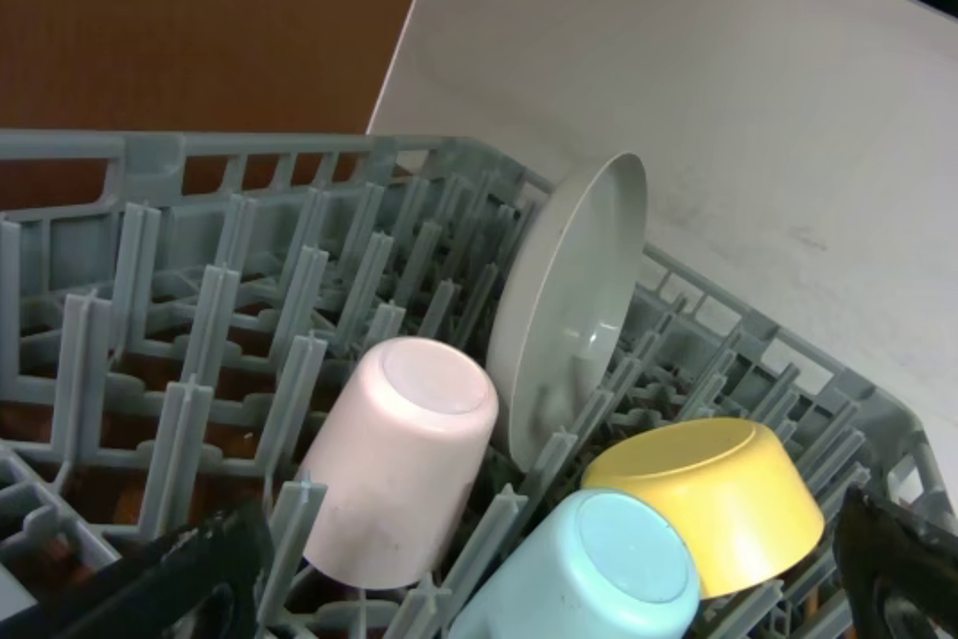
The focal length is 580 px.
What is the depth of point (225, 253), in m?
0.366
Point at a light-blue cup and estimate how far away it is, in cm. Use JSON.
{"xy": [598, 578], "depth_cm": 18.4}
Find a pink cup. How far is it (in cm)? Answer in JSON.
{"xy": [395, 456], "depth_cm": 21.3}
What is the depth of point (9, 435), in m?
0.243
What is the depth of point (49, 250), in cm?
28.6
